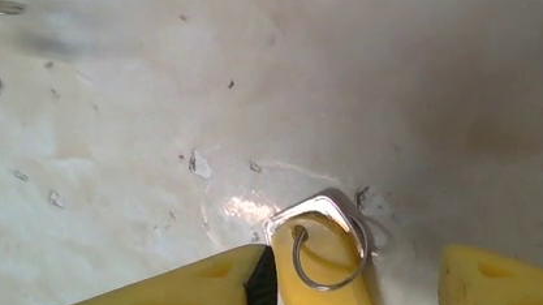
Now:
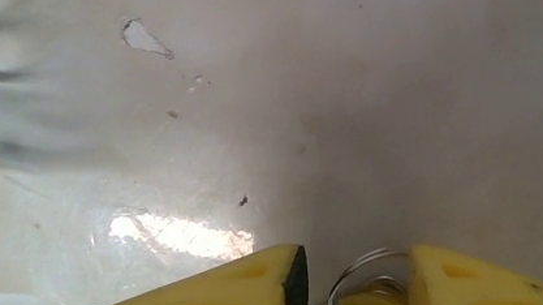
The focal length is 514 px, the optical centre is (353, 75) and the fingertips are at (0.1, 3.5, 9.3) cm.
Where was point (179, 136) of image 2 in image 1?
[186, 34]
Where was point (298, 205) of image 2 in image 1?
[270, 87]
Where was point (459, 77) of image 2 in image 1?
out of view
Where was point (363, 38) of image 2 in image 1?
out of view
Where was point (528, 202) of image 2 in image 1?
[448, 82]
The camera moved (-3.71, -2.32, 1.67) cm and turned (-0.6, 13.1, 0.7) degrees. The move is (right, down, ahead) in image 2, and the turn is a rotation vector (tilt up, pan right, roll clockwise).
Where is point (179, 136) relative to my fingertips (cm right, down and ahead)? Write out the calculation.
Match in image 1: (186, 34)
Lens distortion: small
With the camera's turn undone = (186, 34) rotated by (0.6, -13.1, -0.7) degrees = (42, 27)
Disparity in x = 42 − 179 = -137 px
Pixels from centre = 42 − 353 = -311 px
Depth = (focal length × move right − pixels from centre × move ahead) / disparity = (514 × (-3.71) − (-311) × 1.67) / (-137) = (-1906.94 − (-519.37)) / (-137) = -1387.57 / (-137) = 10.1 cm
Right of the camera = (x − centre x) × depth / focal length = (179 − 353) × 10.1 / 514 = -3.4 cm
Down from the camera = (y − centre y) × depth / focal length = (136 − 75) × 10.1 / 514 = 1.2 cm
From the fingertips = (right, down, depth) − fingertips = (-3.4, 1.2, 10.1) − (0.1, 3.5, 9.3) = (-3.5, -2.3, 0.8) cm
If I closed now, would that point be between the fingertips? no
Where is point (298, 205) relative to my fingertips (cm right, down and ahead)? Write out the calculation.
Match in image 1: (270, 87)
Lens distortion: small
With the camera's turn undone = (270, 87) rotated by (0.6, -13.1, -0.7) degrees = (143, 84)
Disparity in x = 143 − 298 = -155 px
Pixels from centre = 143 − 353 = -210 px
Depth = (focal length × move right − pixels from centre × move ahead) / disparity = (514 × (-3.71) − (-210) × 1.67) / (-155) = (-1906.94 − (-350.7)) / (-155) = -1556.24 / (-155) = 10.0 cm
Right of the camera = (x − centre x) × depth / focal length = (298 − 353) × 10.0 / 514 = -1.1 cm
Down from the camera = (y − centre y) × depth / focal length = (205 − 75) × 10.0 / 514 = 2.5 cm
From the fingertips = (right, down, depth) − fingertips = (-1.1, 2.5, 10.0) − (0.1, 3.5, 9.3) = (-1.2, -1.0, 0.7) cm
If I closed now, would that point be between the fingertips? maybe
